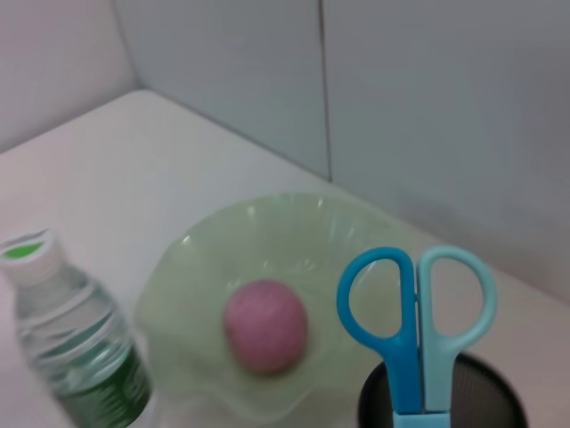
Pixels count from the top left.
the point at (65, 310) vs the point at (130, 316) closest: point at (65, 310)
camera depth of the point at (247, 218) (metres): 0.486
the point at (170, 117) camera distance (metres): 0.745
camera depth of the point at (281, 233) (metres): 0.489
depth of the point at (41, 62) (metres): 0.721
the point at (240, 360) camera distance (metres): 0.411
